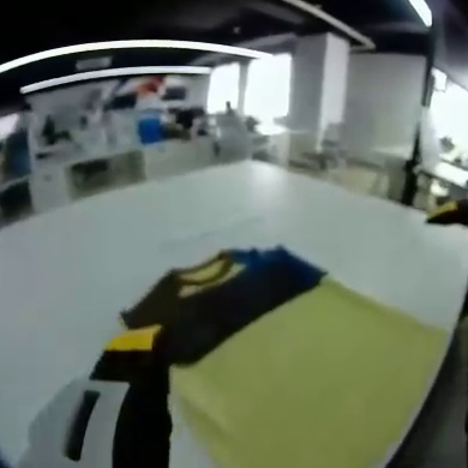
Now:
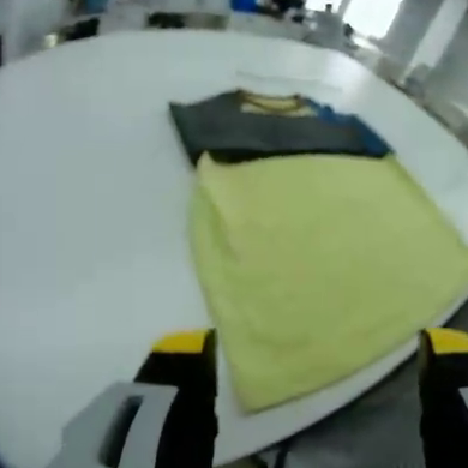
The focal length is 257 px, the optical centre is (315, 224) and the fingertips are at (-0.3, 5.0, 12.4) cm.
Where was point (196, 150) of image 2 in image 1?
[163, 369]
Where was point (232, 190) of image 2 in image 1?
[206, 391]
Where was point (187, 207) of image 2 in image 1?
[184, 427]
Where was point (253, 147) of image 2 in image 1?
[205, 340]
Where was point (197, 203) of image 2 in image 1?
[188, 418]
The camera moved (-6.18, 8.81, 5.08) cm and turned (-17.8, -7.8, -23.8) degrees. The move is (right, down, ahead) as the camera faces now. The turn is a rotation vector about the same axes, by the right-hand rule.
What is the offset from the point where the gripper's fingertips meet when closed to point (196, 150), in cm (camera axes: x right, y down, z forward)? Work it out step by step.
Same point in image 1: (163, 369)
Lens distortion: too large to triangulate
Depth ≈ 25.1 cm
Right of the camera ≈ -13.1 cm
Down from the camera ≈ -8.1 cm
Offset = (right, down, depth) − fingertips = (-13.1, -8.1, 25.1) − (-0.3, 5.0, 12.4) = (-12.8, -13.1, 12.7) cm
Is that point where the fingertips would close? no
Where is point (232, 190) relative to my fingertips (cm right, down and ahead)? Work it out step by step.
Same point in image 1: (206, 391)
Lens distortion: too large to triangulate
Depth ≈ 24.3 cm
Right of the camera ≈ -8.3 cm
Down from the camera ≈ -3.4 cm
Offset = (right, down, depth) − fingertips = (-8.3, -3.4, 24.3) − (-0.3, 5.0, 12.4) = (-8.0, -8.4, 11.9) cm
Is that point where the fingertips would close? no
